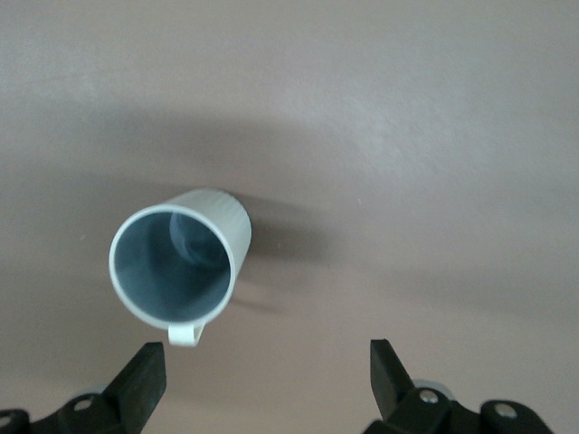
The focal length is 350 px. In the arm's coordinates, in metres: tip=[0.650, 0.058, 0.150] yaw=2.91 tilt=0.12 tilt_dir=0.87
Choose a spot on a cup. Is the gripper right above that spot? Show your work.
Cup: pixel (177, 253)
Spot straight below the gripper: (287, 247)
Error right in the image ≈ -0.095 m
Error up in the image ≈ -0.001 m
Image right, in the arm's axes = (cos(yaw), sin(yaw)) = (cos(2.91), sin(2.91)) = (-0.973, 0.230)
Image up, in the arm's axes = (-sin(yaw), cos(yaw)) = (-0.230, -0.973)
Move = error right · image right + error up · image up = -0.095 · (-0.973, 0.230) + (-0.001) · (-0.230, -0.973) = (0.093, -0.021) m
Target = tip + move = (0.650, 0.058) + (0.093, -0.021) = (0.743, 0.037) m
Length of the move = √(0.093² + (-0.021)²) = 0.095 m
Lined up (within 0.02 m)? 0.095 ≥ 0.02, so no
